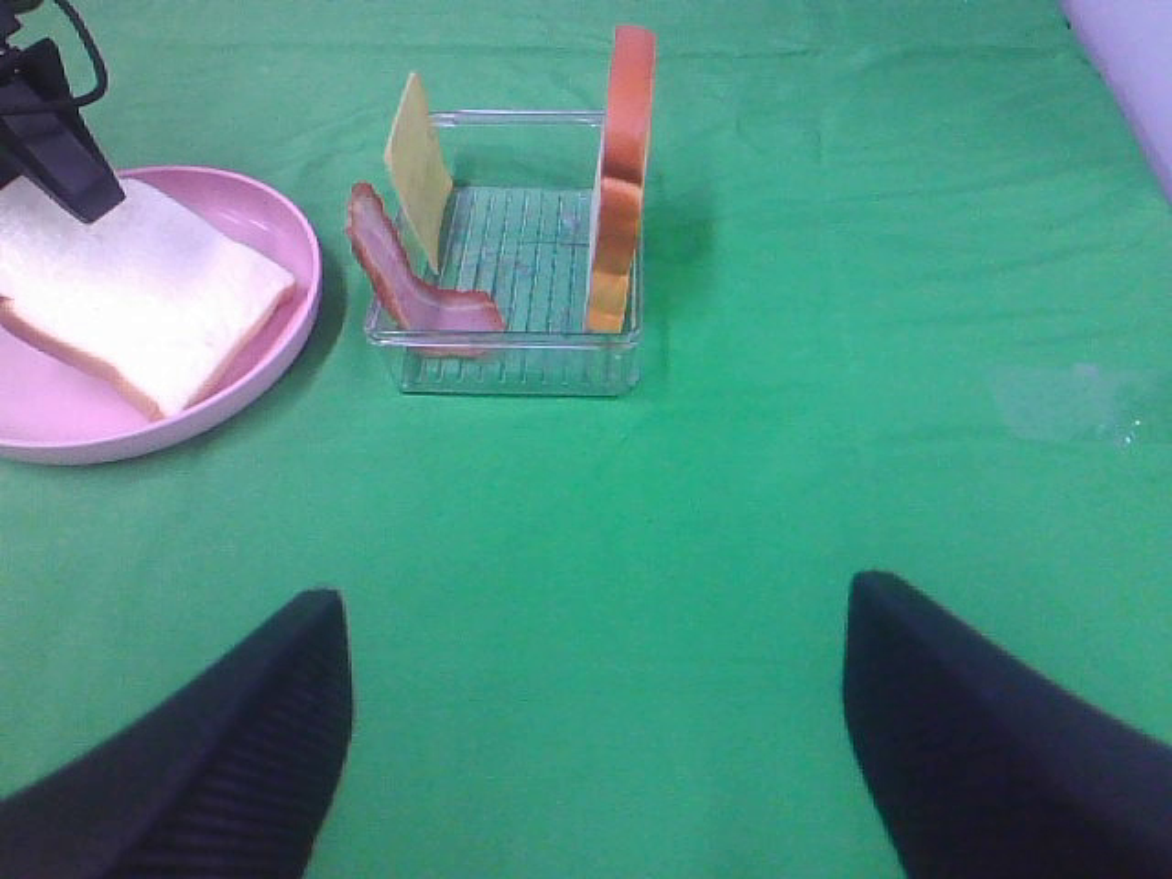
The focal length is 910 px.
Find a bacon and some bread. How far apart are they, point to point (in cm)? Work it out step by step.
Bacon: pixel (416, 303), depth ≈ 48.9 cm
Bread: pixel (143, 297), depth ≈ 48.0 cm
Offset in the image plane ≈ 13.9 cm
Depth offset = 48.9 - 48.0 = 0.9 cm
Straight-line distance = √(offset in the image plane² + depth offset²) = √(13.9² + 0.9²) = 13.9 cm
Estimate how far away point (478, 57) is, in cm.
68.9
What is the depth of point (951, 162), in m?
0.595
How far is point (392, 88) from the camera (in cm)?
66.2
